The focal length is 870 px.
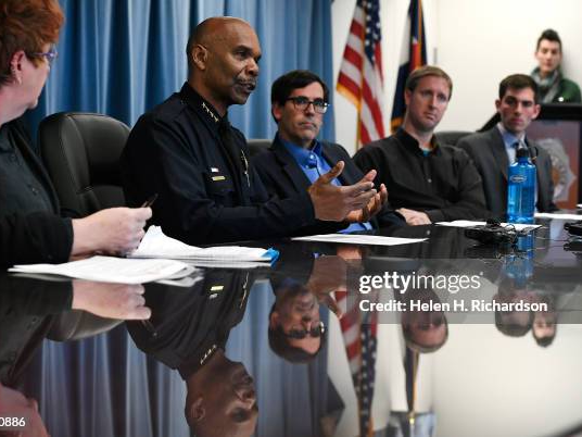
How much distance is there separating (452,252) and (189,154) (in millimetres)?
878

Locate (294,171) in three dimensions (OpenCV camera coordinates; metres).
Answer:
(0.01, -0.17, 3.08)

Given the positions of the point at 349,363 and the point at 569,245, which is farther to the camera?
the point at 569,245

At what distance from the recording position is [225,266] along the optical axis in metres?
1.48

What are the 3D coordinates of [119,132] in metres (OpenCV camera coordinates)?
(-0.49, -0.25, 2.51)

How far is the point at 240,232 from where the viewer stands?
2.23 meters

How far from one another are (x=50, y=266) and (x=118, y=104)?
2493mm

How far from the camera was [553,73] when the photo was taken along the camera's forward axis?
791cm

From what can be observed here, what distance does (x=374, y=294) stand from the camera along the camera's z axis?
122 cm

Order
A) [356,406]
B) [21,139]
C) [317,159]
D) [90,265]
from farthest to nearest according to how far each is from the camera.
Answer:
[317,159] → [21,139] → [90,265] → [356,406]

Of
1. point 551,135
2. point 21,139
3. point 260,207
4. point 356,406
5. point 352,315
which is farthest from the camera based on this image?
point 551,135

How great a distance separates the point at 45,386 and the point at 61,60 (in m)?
2.86

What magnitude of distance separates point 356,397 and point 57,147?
173 centimetres

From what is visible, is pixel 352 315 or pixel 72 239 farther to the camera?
pixel 72 239

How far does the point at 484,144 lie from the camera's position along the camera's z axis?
166 inches

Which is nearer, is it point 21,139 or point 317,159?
point 21,139

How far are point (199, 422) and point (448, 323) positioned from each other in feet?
1.51

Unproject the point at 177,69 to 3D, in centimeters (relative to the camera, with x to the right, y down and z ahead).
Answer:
(-54, -70, 411)

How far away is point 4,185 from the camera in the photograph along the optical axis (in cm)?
165

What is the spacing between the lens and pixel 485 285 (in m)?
1.32

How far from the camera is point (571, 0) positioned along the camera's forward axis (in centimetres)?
815

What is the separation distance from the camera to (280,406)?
2.17 ft

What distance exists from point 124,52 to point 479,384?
126 inches
